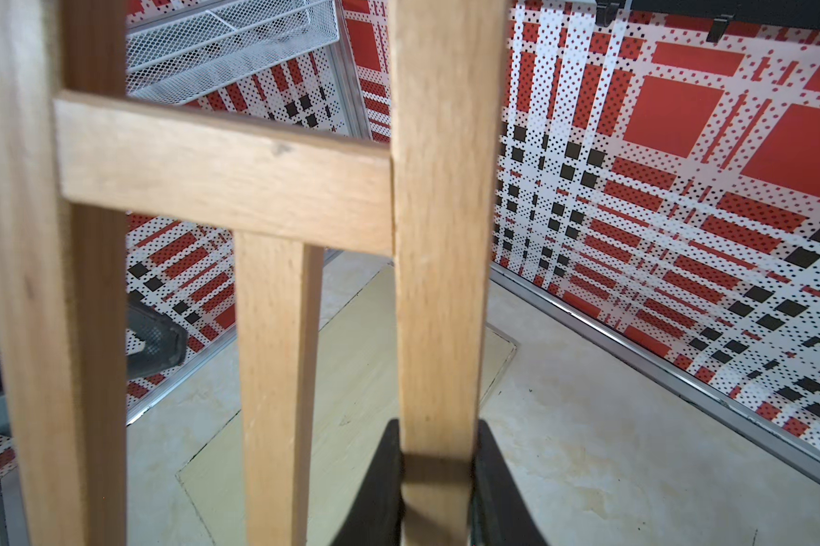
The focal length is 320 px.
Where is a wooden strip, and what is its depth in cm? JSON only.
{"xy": [242, 174], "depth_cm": 6.2}
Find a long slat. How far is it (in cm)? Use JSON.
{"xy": [52, 246], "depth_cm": 6.6}
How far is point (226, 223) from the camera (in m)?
0.07
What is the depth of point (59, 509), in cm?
8.7
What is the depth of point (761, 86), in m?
0.28
